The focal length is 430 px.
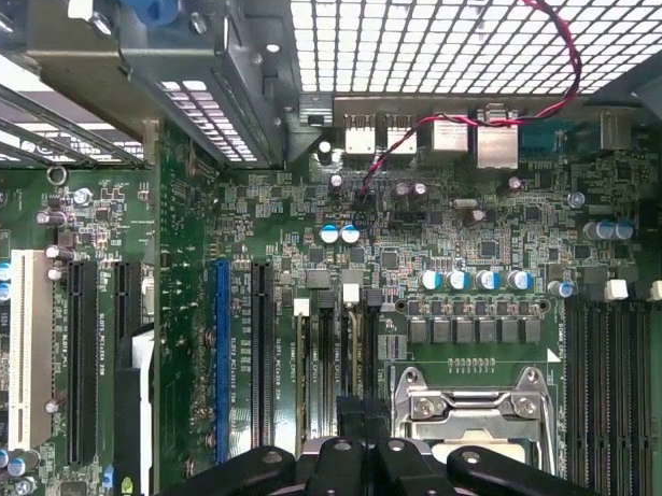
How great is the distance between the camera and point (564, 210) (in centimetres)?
19.8

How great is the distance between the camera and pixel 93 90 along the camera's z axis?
0.106m

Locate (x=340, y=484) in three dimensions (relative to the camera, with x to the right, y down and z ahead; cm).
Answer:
(0.2, 5.1, 9.0)

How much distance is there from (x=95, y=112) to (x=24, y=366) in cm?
12.5

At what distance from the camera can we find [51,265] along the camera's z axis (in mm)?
192

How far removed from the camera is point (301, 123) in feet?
0.592

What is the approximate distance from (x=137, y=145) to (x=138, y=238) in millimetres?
51

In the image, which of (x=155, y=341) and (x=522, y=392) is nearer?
(x=155, y=341)

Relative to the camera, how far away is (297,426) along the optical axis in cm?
19.0

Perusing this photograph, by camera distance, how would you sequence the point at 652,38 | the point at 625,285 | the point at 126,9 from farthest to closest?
the point at 625,285
the point at 652,38
the point at 126,9

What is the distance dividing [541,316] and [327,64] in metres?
0.147

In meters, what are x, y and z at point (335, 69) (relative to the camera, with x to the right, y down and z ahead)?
(0.001, -0.060, 0.143)

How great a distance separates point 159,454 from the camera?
125 mm

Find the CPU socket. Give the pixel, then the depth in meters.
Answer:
(477, 411), 0.190 meters

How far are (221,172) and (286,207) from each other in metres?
0.033

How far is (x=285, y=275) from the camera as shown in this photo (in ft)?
0.641

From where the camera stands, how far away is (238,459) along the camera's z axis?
100 millimetres

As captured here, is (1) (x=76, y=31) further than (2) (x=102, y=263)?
No
